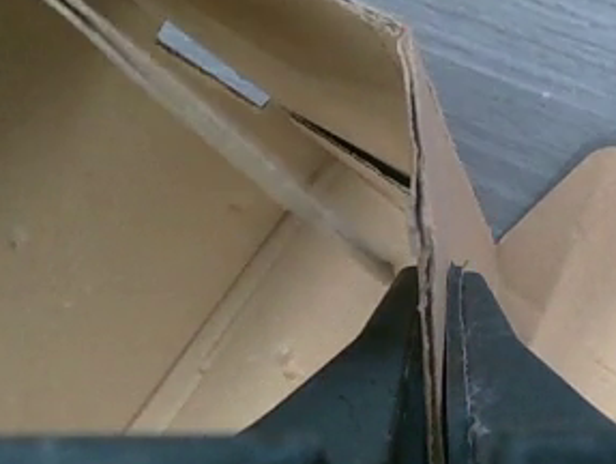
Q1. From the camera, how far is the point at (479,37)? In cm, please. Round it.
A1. Its depth is about 27 cm.

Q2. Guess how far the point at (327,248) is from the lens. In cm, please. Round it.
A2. Estimated at 28 cm.

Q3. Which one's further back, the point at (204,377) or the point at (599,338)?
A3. The point at (204,377) is further away.

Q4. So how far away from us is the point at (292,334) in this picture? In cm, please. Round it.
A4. Depth: 29 cm.

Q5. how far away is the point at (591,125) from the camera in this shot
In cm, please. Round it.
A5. 26 cm, roughly.

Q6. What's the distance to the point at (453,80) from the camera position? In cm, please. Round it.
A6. I'd say 27 cm.

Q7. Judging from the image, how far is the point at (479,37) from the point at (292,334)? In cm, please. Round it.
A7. 12 cm or so.

